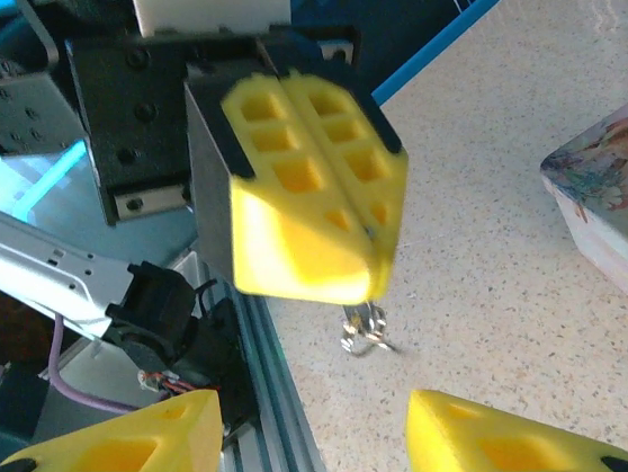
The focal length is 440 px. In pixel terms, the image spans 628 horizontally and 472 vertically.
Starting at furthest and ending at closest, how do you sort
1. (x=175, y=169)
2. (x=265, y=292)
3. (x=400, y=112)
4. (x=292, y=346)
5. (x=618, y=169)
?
(x=400, y=112), (x=292, y=346), (x=618, y=169), (x=175, y=169), (x=265, y=292)

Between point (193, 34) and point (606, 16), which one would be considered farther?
point (606, 16)

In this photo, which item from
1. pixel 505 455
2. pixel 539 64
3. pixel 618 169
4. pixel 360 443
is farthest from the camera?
pixel 539 64

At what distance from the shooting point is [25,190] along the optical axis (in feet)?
2.08

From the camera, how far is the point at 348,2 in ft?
2.18

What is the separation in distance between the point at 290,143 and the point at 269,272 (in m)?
0.03

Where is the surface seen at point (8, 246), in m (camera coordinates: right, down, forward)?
(-0.258, 0.009, 0.364)

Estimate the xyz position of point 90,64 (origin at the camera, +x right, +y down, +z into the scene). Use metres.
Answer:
(-0.059, -0.046, 0.117)

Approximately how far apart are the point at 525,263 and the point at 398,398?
147mm

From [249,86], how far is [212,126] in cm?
2.0

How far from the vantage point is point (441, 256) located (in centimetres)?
40.9

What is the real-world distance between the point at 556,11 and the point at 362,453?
550mm

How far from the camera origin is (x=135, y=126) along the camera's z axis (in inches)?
5.22

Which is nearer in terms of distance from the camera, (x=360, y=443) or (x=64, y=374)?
(x=360, y=443)

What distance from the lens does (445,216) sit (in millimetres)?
438

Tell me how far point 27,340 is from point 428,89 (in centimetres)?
196.8

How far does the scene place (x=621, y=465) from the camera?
0.200 ft

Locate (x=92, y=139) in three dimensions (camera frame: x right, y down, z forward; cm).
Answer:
(-6.5, -2.9, 12.9)

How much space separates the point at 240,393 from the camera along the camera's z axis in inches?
17.34

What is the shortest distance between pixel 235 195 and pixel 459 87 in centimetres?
54.0

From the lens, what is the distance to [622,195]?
241mm

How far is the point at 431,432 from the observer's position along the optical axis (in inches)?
2.95
